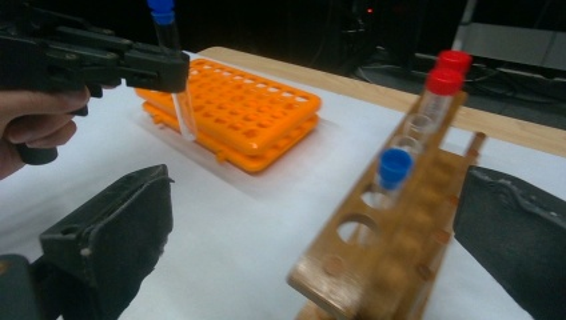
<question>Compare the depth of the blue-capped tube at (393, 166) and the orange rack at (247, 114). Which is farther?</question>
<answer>The orange rack, it's more distant.</answer>
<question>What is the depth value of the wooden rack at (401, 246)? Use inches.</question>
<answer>It's 9.0 inches away.</answer>
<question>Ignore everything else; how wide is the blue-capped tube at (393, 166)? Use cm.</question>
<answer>About 1.5 centimetres across.</answer>
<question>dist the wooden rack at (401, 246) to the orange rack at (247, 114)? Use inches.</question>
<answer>Close to 8.1 inches.</answer>
